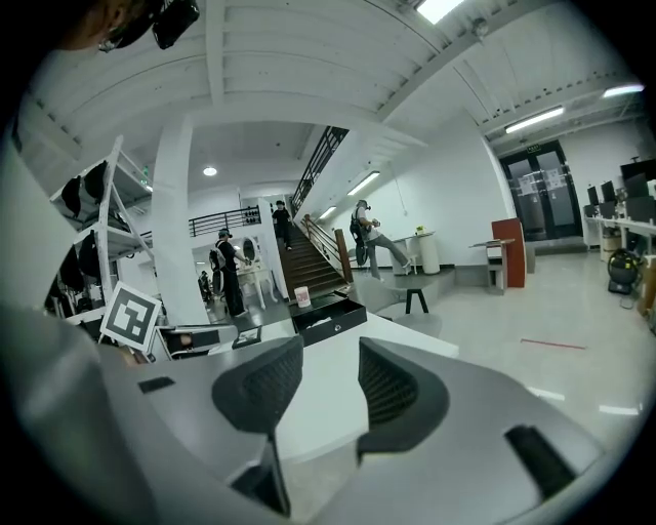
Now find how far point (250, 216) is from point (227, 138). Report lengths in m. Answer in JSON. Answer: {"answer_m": 3.814}
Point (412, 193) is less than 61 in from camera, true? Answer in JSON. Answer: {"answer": false}
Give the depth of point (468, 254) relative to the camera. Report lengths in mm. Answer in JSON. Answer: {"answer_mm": 2259}
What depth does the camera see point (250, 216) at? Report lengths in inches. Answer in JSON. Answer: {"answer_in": 287.6}
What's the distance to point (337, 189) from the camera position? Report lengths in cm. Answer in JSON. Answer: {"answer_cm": 423.0}
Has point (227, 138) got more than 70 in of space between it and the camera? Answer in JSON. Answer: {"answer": true}
